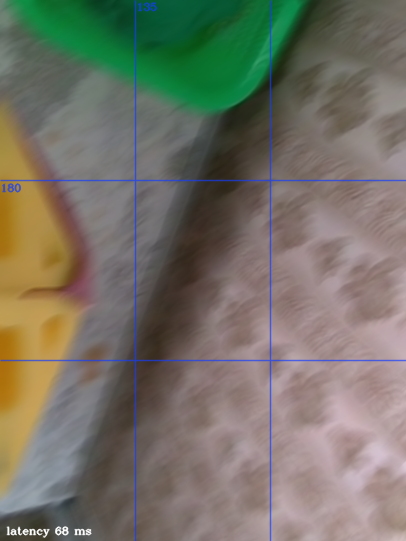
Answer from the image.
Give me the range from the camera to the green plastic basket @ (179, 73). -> 53.0 centimeters.
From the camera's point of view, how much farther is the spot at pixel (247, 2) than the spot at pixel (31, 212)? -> 46.8 centimeters.
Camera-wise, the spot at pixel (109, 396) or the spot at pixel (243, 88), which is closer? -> The spot at pixel (243, 88).
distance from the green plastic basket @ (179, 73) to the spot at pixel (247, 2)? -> 10.7 centimeters.
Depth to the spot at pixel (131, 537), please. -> 84.3 centimeters.
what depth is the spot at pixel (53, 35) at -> 43.3 centimeters.
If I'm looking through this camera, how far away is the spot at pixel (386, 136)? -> 49.5 centimeters.
